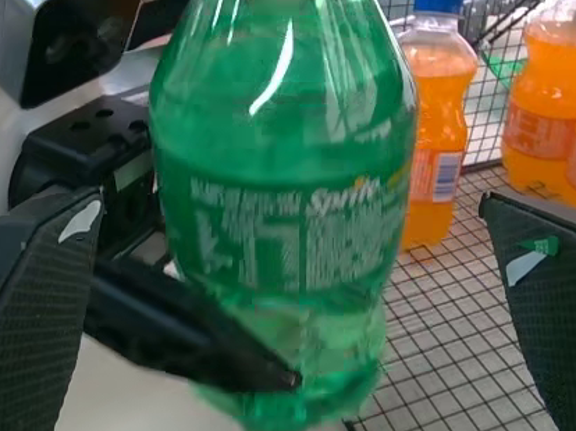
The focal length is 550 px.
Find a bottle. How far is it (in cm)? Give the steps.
Pixel: (312, 232)
Edges: (155, 146), (412, 146)
Apparent span = 412 - 155 = 257 px
Actual span ≈ 6.1 cm
Depth = focal length × actual span / apparent span = 550 × 6.1 / 257 = 13.1 cm
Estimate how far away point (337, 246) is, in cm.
12.6
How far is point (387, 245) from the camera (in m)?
0.140
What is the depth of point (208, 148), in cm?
12.1
